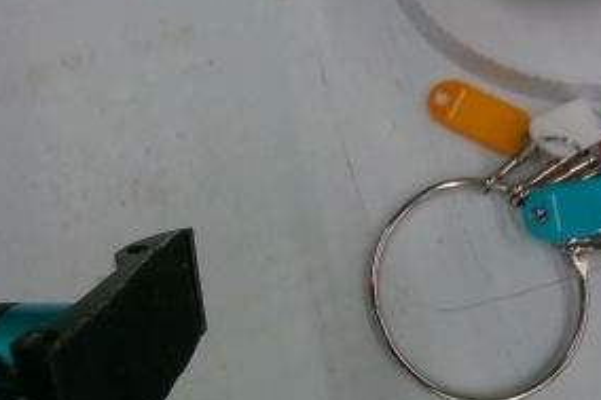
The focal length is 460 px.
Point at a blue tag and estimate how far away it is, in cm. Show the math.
Position in the image: (574, 210)
Opposite edges: (583, 181), (591, 235)
Size in pixels = sqrt((591 - 583)**2 + (235 - 181)**2) = 55 px
True size ~ 2.1 cm
Depth = focal length * true size / size in pixels = 460 * 2.1 / 55 = 17.6 cm
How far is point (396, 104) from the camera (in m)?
0.198
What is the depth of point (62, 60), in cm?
20.2
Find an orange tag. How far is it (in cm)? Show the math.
Position in the image: (487, 119)
Opposite edges: (430, 91), (525, 138)
Size in pixels = sqrt((525 - 430)**2 + (138 - 91)**2) = 106 px
True size ~ 4.5 cm
Depth = focal length * true size / size in pixels = 460 * 4.5 / 106 = 19.5 cm
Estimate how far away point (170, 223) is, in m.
0.188
